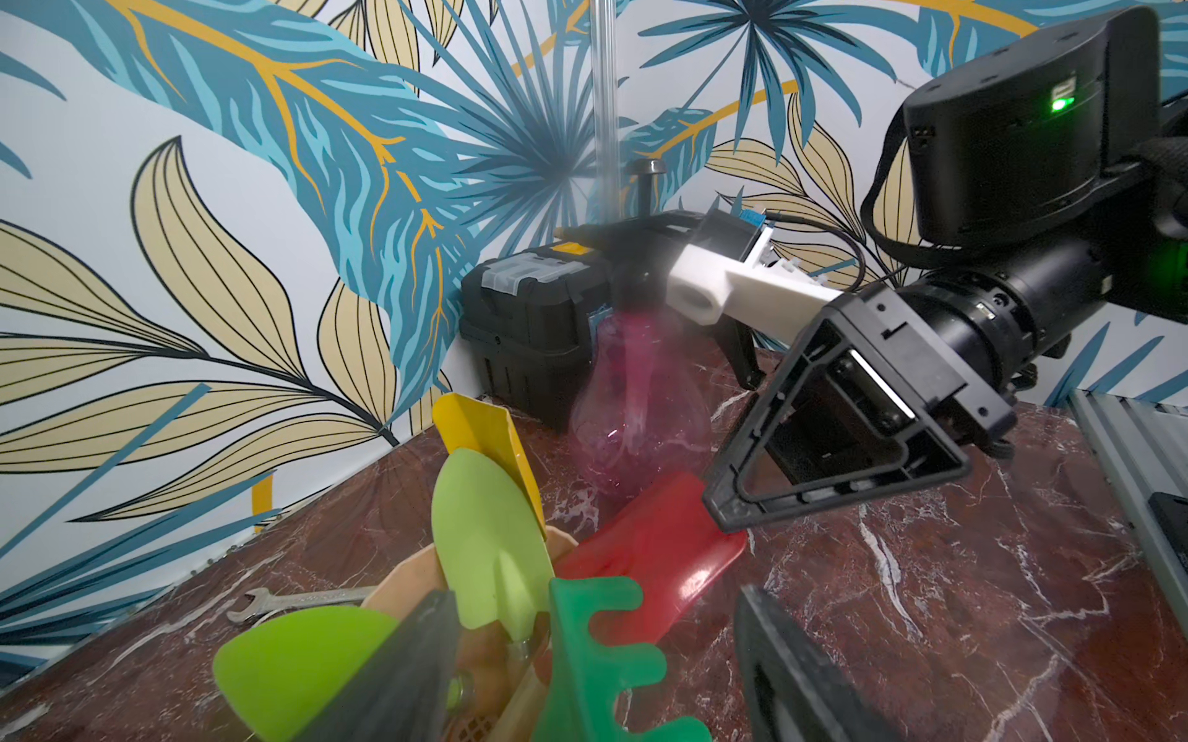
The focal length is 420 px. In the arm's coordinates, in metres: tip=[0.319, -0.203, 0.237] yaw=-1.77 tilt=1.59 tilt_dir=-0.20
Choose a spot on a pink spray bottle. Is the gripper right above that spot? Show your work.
Pink spray bottle: at (635, 418)
Where the gripper would land: below the image
Offset right in the image ≈ 0.036 m
Offset up in the image ≈ 0.283 m
Image right, in the arm's axes = (cos(yaw), sin(yaw)) = (cos(-1.77), sin(-1.77)) = (-0.198, -0.980)
Image up, in the arm's axes = (-sin(yaw), cos(yaw)) = (0.980, -0.198)
Move = offset right × image right + offset up × image up = 0.036 × (-0.198, -0.980) + 0.283 × (0.980, -0.198) = (0.270, -0.091) m
Target = tip + move = (0.319, -0.203) + (0.270, -0.091) = (0.589, -0.294) m
Distance to move = √(0.270² + (-0.091)²) = 0.285 m
Lined up (within 0.02 m)? 0.285 ≥ 0.02, so no
